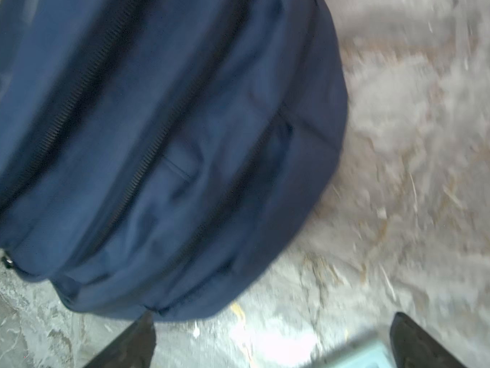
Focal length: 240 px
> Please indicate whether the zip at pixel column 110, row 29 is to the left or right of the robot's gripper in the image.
left
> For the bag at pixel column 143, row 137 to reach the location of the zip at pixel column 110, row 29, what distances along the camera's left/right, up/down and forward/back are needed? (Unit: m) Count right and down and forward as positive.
[-0.011, -0.044, -0.008]
